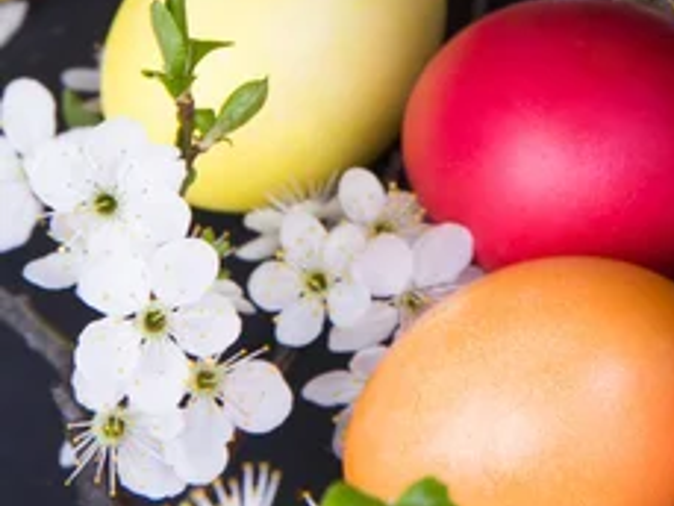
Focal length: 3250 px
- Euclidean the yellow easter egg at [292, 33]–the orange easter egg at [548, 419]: 8.6cm
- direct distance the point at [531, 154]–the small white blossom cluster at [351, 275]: 3.1cm
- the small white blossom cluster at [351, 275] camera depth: 46.1cm
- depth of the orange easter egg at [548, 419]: 42.1cm
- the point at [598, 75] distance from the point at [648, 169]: 1.6cm
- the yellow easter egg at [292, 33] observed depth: 48.1cm
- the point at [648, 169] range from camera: 45.8cm
